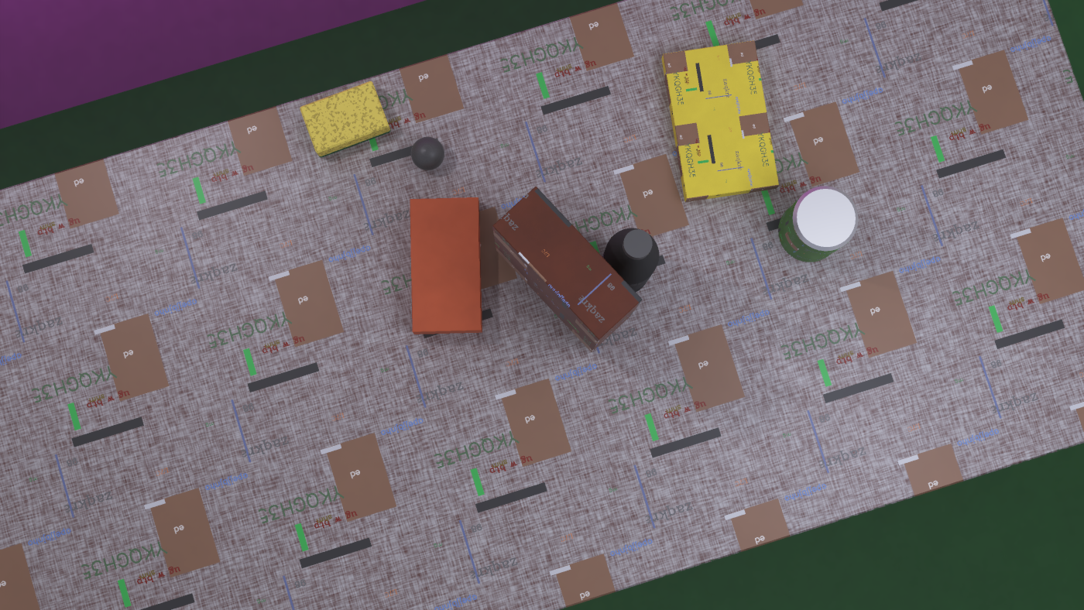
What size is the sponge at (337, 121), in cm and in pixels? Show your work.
Physical size ~ 9.0 cm
Opposite edges: (309, 132), (381, 106)
Size in pixels = sqrt((381 - 309)**2 + (132 - 106)**2) = 77 px
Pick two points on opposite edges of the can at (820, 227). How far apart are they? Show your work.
Physical size ~ 7.2 cm
Opposite edges: (795, 201), (840, 247)
Size in pixels = sqrt((840 - 795)**2 + (247 - 201)**2) = 64 px
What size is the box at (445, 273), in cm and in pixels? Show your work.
Physical size ~ 15.8 cm
Opposite edges: (444, 198), (447, 333)
Size in pixels = sqrt((447 - 444)**2 + (333 - 198)**2) = 135 px
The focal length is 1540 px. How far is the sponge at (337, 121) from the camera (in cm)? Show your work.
Depth = focal length * physical size / size in pixels = 1540 * 9.0 / 77 = 180.0 cm
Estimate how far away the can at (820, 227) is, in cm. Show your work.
Depth = focal length * physical size / size in pixels = 1540 * 7.2 / 64 = 173.2 cm
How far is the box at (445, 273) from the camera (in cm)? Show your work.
Depth = focal length * physical size / size in pixels = 1540 * 15.8 / 135 = 180.2 cm
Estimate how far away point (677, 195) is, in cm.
184.5
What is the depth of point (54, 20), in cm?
230.3
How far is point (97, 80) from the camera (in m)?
2.636
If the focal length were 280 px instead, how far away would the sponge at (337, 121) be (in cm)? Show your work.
Depth = focal length * physical size / size in pixels = 280 * 9.0 / 77 = 32.7 cm
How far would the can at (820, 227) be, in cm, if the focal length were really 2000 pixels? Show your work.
Depth = focal length * physical size / size in pixels = 2000 * 7.2 / 64 = 225.0 cm
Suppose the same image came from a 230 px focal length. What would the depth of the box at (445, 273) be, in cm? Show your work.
Depth = focal length * physical size / size in pixels = 230 * 15.8 / 135 = 26.9 cm
